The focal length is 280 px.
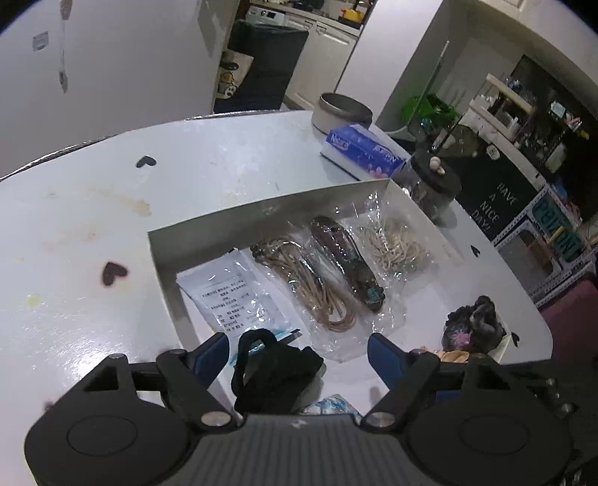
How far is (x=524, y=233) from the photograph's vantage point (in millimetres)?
1079

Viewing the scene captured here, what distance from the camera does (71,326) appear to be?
7.18 inches

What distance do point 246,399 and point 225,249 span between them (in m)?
0.15

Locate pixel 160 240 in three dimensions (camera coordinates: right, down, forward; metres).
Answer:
(-0.115, -0.027, 0.213)

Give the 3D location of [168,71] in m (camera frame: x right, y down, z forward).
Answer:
(-0.462, -0.720, 0.719)

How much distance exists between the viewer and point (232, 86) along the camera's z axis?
0.98 meters

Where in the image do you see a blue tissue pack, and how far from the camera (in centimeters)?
(362, 149), 38.6 centimeters

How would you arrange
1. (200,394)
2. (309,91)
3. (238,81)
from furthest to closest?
(309,91) > (238,81) > (200,394)

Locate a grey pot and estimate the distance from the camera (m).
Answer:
[342,113], 0.435 m

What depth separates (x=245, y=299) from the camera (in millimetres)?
251

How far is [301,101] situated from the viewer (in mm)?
2003

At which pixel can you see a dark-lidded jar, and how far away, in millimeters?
[433,182], 364 millimeters

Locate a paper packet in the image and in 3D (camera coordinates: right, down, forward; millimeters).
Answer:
[228,295], at (-63, 20, 248)

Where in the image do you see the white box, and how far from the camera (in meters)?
[261, 209], 0.266 meters

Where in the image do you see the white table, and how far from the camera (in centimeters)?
(93, 209), 25.0 centimeters

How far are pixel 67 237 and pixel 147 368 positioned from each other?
247 mm

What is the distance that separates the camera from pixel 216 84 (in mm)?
922

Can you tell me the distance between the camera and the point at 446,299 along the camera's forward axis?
1.107 ft

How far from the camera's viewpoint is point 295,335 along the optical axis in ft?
0.81

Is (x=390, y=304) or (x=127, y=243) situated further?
(x=390, y=304)

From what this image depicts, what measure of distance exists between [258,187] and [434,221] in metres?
0.30

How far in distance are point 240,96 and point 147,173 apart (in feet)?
3.28

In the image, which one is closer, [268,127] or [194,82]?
[268,127]
